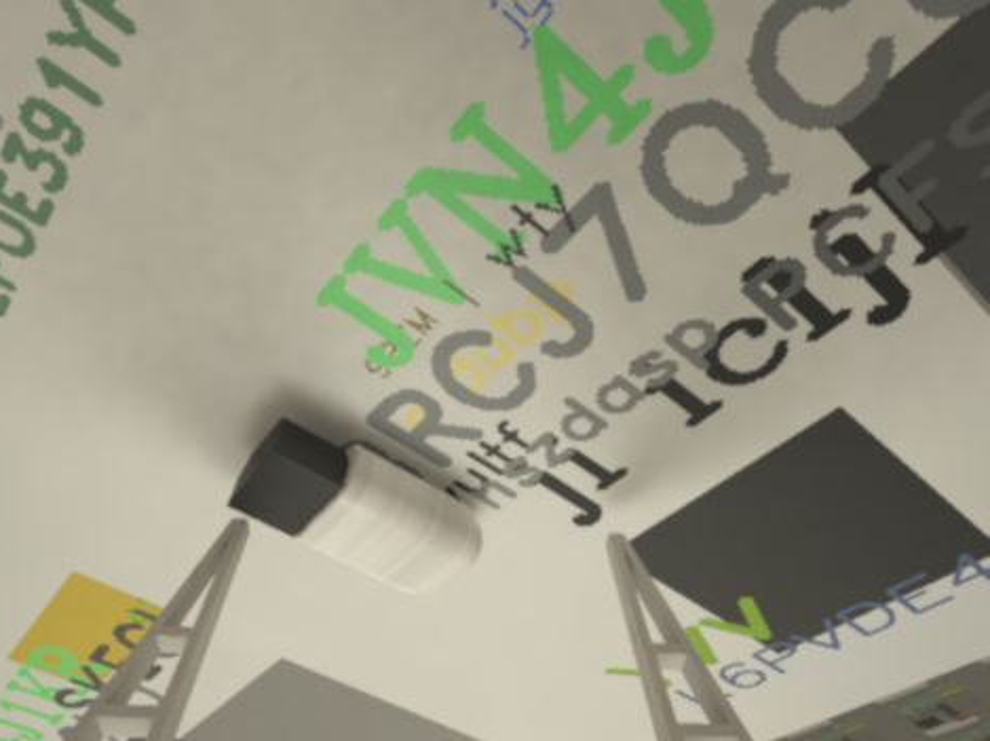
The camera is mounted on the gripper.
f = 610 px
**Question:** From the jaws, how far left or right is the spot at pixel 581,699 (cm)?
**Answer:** It comes to 5.0 centimetres to the right.

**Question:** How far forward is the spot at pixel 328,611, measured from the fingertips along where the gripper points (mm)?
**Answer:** 15 millimetres.

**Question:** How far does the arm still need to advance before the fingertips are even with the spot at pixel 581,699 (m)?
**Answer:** 0.017 metres or so.

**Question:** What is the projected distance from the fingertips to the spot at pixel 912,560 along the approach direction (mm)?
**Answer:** Around 9 millimetres forward.

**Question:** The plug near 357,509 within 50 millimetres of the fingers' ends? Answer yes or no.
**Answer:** yes

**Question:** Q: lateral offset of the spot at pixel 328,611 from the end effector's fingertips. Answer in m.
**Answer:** About 0.032 metres to the left.

